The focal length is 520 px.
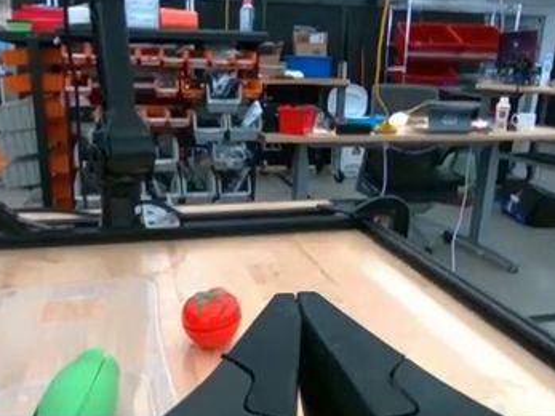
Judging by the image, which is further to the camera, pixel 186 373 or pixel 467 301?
pixel 467 301

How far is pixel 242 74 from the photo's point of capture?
2106 mm

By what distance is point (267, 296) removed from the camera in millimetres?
553

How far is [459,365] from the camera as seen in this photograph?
445mm

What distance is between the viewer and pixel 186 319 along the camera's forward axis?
44.1 centimetres

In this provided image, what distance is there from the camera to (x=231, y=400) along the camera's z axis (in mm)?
60

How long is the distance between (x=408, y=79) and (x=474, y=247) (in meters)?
1.448

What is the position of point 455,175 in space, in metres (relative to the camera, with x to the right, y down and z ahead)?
(0.948, -0.174, 2.852)

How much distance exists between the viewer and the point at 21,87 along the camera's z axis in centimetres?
225.3

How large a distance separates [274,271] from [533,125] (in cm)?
248.3

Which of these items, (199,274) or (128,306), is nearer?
(128,306)

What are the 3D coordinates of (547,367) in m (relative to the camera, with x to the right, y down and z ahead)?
(0.229, 0.136, 0.448)

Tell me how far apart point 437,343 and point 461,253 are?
2476 mm

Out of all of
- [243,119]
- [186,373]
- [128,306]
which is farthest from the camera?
[243,119]

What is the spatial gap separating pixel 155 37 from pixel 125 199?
1.446 m

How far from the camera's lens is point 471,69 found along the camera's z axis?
372.2 centimetres

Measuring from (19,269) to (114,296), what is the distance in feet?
0.476

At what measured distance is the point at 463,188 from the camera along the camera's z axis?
9.450ft

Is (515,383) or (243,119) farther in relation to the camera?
(243,119)

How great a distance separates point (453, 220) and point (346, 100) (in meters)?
1.094

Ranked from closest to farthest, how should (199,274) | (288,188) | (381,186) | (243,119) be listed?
(199,274) → (243,119) → (381,186) → (288,188)

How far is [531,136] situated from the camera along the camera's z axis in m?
2.440

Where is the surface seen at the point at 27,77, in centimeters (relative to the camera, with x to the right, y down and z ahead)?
(-110.5, -57.6, 222.9)
